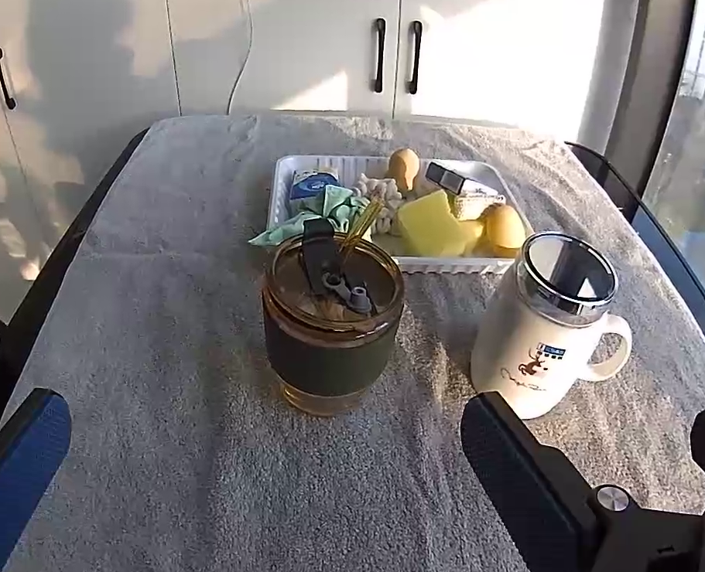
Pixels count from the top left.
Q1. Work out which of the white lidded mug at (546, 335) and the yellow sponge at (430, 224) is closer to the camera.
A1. The white lidded mug

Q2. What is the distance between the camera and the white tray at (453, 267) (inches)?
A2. Roughly 18.1 in

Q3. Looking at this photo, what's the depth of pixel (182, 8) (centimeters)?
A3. Roughly 65.1 cm

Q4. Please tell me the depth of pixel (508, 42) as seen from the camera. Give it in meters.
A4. Roughly 0.733 m

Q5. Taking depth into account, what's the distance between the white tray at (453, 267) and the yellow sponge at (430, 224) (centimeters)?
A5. Roughly 4.7 cm

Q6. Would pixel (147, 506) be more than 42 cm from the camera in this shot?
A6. No

